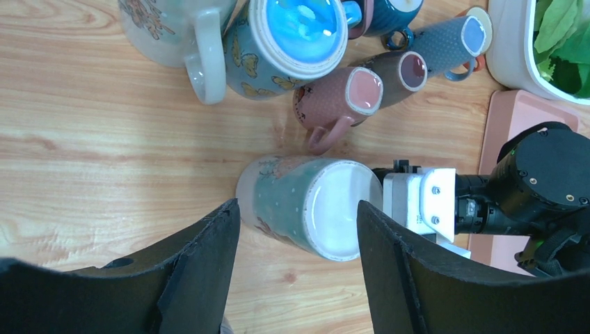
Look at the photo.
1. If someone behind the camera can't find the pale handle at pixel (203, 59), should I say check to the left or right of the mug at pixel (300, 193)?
left
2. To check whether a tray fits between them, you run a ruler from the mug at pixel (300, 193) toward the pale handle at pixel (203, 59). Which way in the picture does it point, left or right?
left
